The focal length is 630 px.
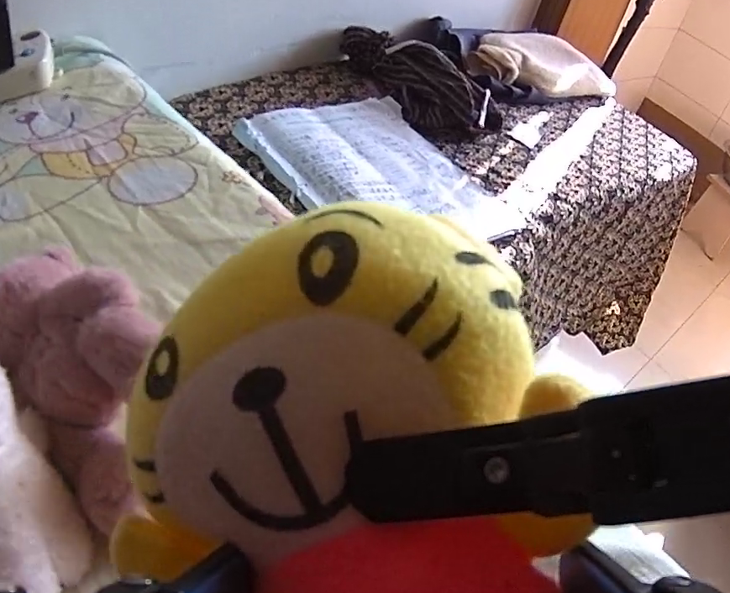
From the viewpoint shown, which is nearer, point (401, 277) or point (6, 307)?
point (401, 277)

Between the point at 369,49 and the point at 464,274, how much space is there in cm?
82.0

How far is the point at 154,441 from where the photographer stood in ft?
0.501

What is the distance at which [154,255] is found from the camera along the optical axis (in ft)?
1.265

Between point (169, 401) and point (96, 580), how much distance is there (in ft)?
0.469

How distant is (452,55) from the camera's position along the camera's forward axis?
3.199ft

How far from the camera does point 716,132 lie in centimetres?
215.4

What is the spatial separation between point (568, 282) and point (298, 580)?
814 mm

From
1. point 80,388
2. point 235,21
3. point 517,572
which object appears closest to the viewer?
point 517,572

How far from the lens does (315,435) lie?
0.448 feet

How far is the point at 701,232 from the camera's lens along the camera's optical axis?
6.575 ft

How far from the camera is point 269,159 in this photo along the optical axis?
2.253 ft

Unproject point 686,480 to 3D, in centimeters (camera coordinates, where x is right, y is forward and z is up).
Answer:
(4.2, 7.1, -2.3)

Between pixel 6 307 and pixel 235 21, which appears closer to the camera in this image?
pixel 6 307

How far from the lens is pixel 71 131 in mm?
475

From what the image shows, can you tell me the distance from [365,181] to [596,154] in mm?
427

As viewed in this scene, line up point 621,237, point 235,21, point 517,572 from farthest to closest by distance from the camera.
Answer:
point 621,237, point 235,21, point 517,572

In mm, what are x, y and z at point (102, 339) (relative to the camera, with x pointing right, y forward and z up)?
(-100, 224, -14)

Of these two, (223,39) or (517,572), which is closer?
(517,572)

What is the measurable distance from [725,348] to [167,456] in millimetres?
1889

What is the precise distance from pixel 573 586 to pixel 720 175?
7.270 ft

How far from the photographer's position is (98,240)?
0.389 meters

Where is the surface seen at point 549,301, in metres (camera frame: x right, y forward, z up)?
(0.254, 0.838, -0.003)
